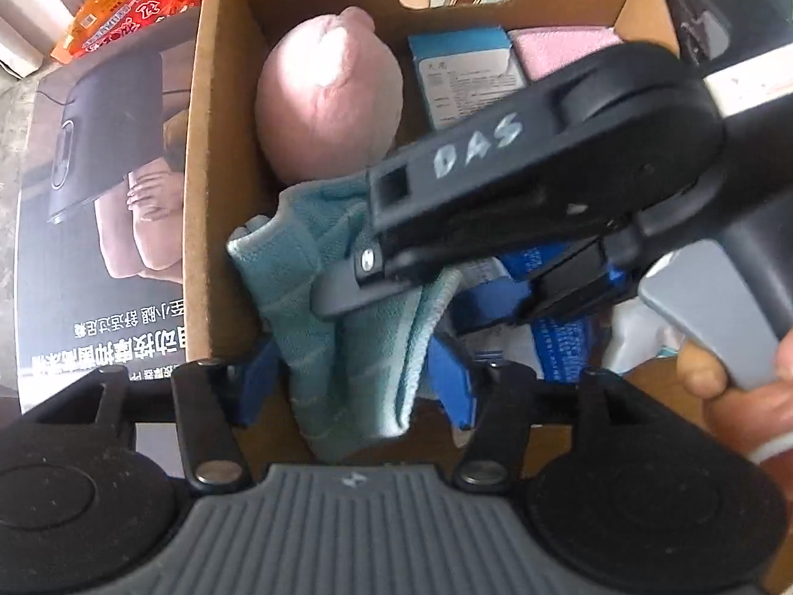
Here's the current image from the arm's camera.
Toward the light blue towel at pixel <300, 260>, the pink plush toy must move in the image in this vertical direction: down.
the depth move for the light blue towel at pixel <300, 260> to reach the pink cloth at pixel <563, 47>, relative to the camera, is farther
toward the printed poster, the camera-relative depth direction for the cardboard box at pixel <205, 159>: farther
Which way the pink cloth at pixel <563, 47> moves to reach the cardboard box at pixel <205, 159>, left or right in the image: left.
